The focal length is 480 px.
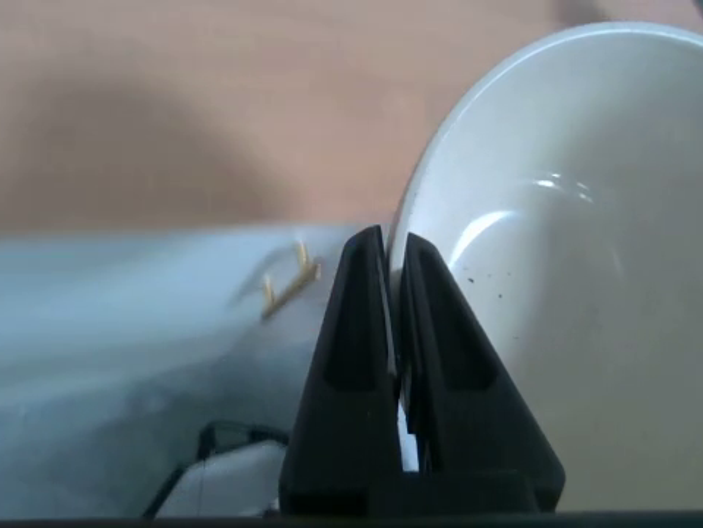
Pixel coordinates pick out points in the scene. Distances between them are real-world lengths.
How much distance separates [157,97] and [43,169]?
0.068 meters

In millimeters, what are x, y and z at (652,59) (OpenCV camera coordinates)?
(83, -57, 130)

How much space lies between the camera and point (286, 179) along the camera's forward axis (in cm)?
25.7

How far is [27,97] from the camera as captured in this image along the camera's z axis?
0.206 meters

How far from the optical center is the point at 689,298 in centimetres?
15.9

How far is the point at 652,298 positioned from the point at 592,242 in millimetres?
28

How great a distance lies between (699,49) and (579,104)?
0.103ft

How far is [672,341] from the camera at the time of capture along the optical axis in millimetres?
159

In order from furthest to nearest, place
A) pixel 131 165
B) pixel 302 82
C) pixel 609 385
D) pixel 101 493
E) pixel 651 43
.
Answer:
pixel 101 493
pixel 302 82
pixel 131 165
pixel 609 385
pixel 651 43

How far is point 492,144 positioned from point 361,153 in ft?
0.506

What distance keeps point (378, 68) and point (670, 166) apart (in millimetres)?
229

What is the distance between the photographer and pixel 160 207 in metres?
0.215

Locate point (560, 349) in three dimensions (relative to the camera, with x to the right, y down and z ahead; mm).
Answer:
(75, 31, 170)

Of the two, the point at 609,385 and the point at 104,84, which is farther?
the point at 104,84

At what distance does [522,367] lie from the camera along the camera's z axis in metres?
0.168

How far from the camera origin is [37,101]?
0.208 m

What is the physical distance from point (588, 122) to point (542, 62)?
0.035 m

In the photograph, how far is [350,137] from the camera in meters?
0.294

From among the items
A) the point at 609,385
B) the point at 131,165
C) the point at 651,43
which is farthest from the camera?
the point at 131,165

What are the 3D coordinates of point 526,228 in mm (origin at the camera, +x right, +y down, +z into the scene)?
(62, -13, 169)

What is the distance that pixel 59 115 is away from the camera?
21.0cm

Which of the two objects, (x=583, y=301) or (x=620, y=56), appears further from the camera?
(x=583, y=301)
